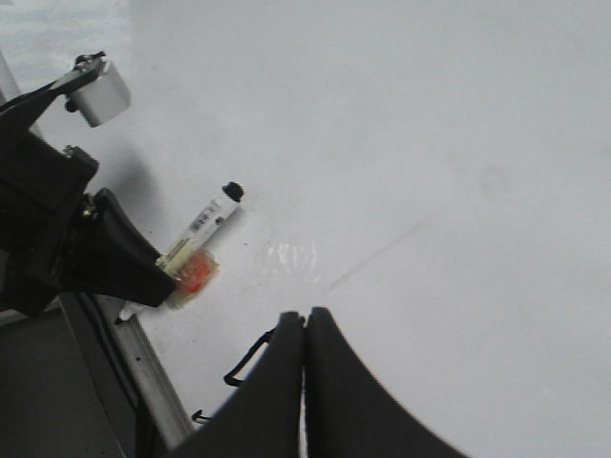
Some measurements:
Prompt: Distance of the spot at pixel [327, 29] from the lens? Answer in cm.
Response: About 36.0 centimeters.

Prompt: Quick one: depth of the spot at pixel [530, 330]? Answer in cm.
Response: About 23.9 centimeters.

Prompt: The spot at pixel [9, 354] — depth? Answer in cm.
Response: About 120.8 centimeters.

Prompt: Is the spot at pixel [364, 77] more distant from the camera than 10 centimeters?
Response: Yes.

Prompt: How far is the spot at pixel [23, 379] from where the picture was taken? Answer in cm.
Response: About 117.5 centimeters.

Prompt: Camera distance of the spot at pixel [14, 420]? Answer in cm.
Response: About 111.6 centimeters.

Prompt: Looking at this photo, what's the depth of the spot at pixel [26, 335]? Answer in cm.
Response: About 124.2 centimeters.

